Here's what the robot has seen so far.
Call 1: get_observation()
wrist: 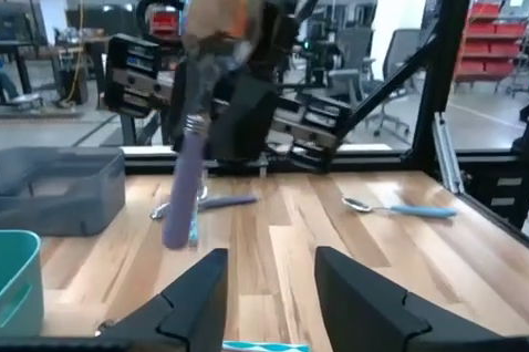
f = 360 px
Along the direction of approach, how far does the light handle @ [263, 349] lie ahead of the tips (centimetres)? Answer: Approximately 13.5 centimetres
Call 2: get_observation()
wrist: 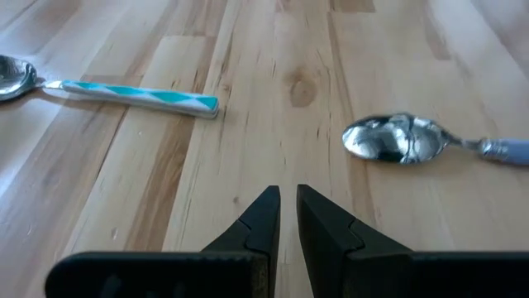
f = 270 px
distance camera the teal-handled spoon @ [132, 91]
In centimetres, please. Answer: Approximately 16.3 centimetres
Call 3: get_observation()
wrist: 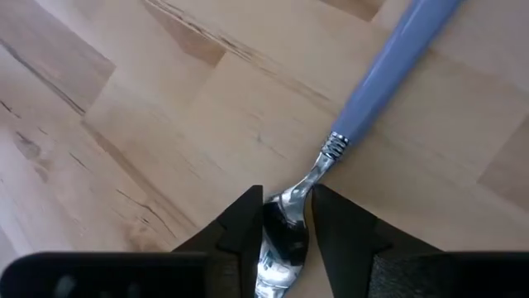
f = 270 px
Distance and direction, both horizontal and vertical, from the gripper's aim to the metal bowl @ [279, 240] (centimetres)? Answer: Left: 0.5 centimetres, then down: 1.0 centimetres
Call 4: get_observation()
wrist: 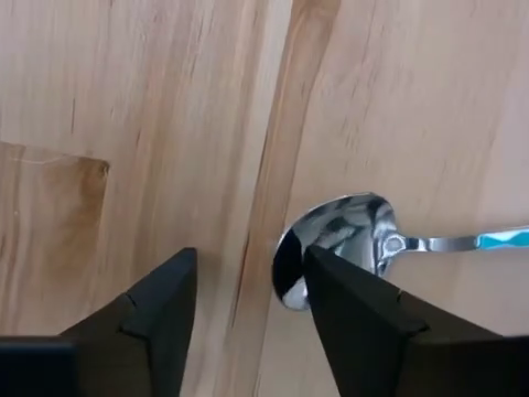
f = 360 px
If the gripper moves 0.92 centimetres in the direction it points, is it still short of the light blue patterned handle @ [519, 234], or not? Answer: Yes
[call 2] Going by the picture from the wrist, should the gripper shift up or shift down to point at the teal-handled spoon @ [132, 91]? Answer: Up
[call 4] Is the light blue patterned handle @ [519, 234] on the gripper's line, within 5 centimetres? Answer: No
